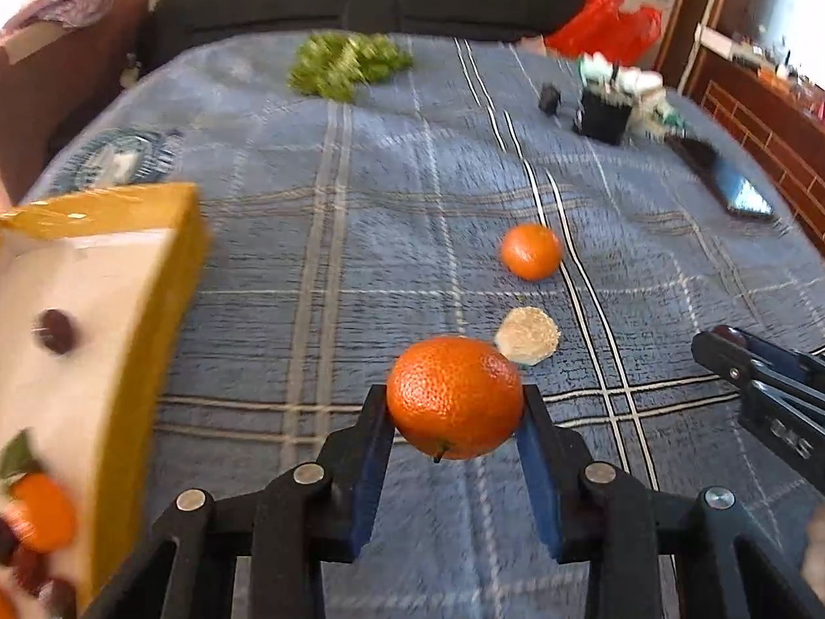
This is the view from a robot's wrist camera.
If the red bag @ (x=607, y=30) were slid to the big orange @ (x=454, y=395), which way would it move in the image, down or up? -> down
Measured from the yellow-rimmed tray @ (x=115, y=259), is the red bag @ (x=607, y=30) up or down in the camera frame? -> up
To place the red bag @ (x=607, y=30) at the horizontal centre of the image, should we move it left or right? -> left
